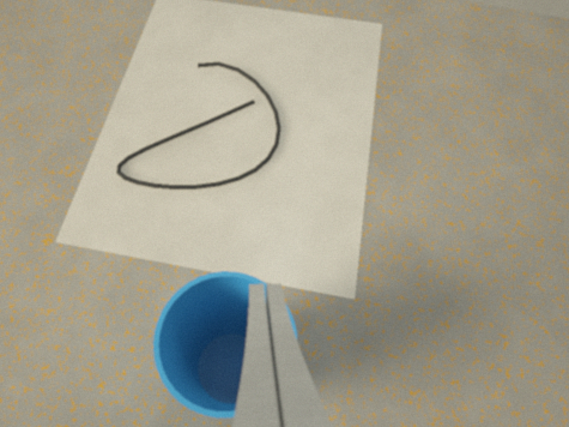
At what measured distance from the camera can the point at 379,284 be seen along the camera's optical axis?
1.261 ft

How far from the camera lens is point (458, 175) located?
436 mm

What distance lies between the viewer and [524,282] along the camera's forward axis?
394mm

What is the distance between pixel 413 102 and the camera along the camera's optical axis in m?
0.471

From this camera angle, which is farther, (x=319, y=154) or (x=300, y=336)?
(x=319, y=154)

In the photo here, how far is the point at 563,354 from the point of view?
1.215 feet

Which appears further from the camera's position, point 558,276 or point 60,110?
point 60,110

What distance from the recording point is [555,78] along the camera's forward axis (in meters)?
0.496

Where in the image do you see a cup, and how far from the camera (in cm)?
[206, 341], 34.2 cm

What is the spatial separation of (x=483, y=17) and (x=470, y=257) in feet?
0.948

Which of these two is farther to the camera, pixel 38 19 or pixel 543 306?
pixel 38 19

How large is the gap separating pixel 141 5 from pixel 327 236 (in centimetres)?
33.7

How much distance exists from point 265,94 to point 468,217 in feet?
0.715

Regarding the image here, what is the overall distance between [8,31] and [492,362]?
1.830 ft

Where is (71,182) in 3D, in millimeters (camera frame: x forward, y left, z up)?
(406, 191, 27)

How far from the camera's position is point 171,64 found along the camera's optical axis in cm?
47.5

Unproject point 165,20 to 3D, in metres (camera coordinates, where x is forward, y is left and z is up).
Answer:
(0.502, 0.129, 0.209)

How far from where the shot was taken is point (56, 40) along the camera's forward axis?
0.481 m
